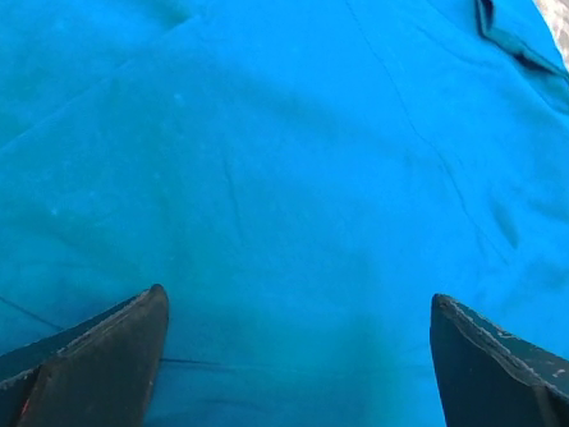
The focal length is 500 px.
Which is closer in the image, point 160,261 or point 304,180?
point 160,261

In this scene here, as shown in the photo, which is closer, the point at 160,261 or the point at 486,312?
the point at 160,261

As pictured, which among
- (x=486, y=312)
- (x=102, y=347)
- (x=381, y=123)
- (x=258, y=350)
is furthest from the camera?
(x=486, y=312)

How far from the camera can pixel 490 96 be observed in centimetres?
24.6

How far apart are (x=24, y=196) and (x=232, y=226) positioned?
0.06 meters

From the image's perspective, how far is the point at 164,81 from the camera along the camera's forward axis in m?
0.17

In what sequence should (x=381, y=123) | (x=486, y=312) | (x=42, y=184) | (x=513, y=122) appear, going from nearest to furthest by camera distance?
(x=42, y=184) < (x=381, y=123) < (x=486, y=312) < (x=513, y=122)

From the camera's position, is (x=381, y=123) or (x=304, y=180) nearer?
(x=304, y=180)

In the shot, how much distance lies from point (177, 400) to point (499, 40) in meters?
0.22

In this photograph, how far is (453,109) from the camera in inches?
9.25

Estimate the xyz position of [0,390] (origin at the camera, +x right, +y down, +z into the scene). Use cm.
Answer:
(-4.2, 2.6, 7.5)

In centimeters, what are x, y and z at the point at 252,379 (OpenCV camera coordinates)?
(-1.1, 5.7, 17.0)

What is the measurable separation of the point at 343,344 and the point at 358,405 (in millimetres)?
26

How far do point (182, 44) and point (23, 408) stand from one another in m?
0.13

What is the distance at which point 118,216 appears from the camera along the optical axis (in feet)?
0.51

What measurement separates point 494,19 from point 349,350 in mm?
176

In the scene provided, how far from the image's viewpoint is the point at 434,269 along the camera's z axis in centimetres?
21.8

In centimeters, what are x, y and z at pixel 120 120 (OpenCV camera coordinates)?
(-5.0, -2.8, 16.0)

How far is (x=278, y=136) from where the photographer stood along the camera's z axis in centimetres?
18.6

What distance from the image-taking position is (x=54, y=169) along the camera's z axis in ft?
0.49

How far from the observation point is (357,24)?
0.691ft

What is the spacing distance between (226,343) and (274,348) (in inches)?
0.70

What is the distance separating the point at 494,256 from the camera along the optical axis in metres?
0.24
